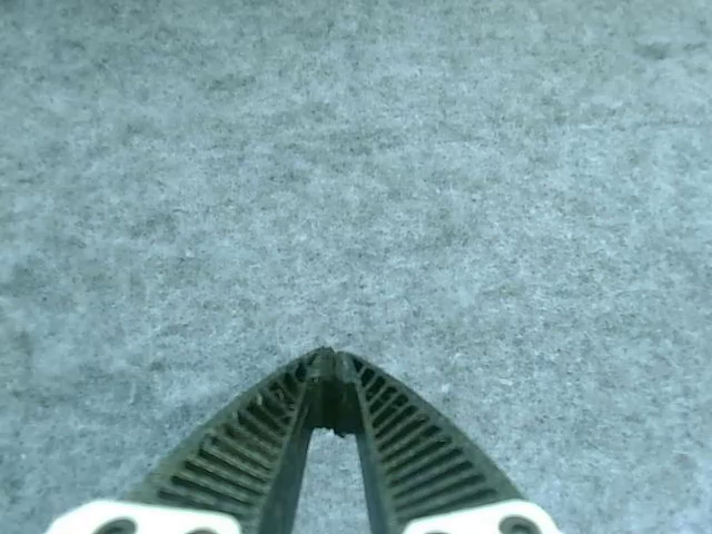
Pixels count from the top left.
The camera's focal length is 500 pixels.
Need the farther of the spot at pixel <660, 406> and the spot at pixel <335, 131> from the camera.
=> spot at pixel <335, 131>
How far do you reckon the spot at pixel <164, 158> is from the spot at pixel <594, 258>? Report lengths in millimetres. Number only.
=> 156
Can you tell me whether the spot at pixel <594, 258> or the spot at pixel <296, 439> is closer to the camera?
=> spot at pixel <296, 439>
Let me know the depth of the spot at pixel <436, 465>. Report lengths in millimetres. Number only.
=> 88
